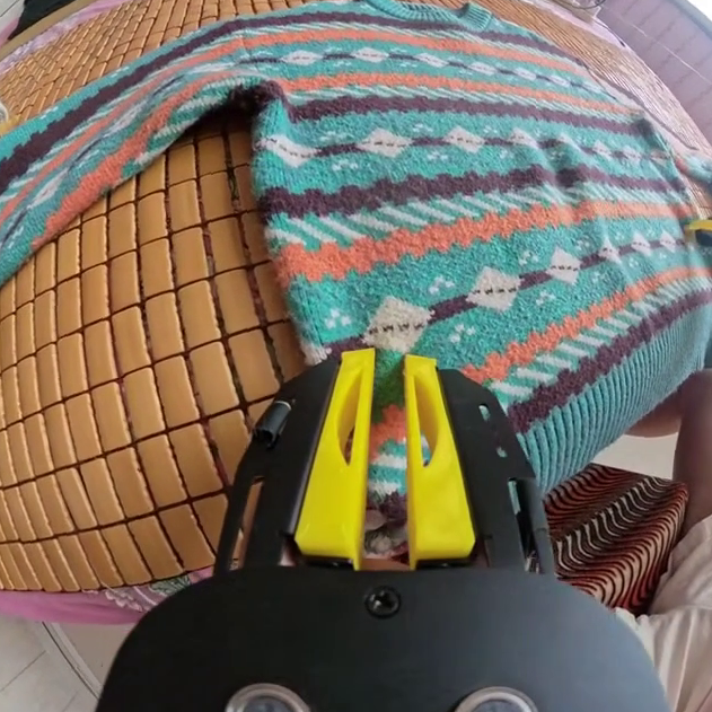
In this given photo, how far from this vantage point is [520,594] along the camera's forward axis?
0.04 metres

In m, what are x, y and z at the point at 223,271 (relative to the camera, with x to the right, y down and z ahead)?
(-0.087, -0.055, 0.197)

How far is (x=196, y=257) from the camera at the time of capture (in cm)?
19.6

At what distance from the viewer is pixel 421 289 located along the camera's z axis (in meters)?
0.19

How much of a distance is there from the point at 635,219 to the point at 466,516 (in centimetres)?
39.7

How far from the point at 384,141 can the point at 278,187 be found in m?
0.10

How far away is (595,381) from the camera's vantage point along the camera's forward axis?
20.1cm

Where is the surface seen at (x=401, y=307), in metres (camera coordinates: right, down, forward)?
(0.027, -0.030, 0.190)

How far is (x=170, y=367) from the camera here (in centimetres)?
18.1

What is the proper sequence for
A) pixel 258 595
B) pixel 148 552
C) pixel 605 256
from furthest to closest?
pixel 605 256
pixel 148 552
pixel 258 595

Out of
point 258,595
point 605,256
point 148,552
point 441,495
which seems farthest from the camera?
point 605,256

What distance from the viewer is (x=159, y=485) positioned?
6.57 inches

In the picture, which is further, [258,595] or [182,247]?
[182,247]

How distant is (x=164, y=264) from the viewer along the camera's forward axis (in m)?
0.19

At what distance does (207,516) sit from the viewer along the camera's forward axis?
16.8 cm

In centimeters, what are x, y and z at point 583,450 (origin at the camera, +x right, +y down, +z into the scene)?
(17.9, 7.7, 20.4)

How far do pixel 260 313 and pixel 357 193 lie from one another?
10.3cm

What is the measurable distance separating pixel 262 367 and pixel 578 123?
454mm

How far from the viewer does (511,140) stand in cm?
24.1

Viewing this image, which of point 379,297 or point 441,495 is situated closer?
point 441,495

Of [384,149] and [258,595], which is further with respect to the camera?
[384,149]

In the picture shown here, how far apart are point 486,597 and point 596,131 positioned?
50.0cm

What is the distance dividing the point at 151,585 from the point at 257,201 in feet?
0.87
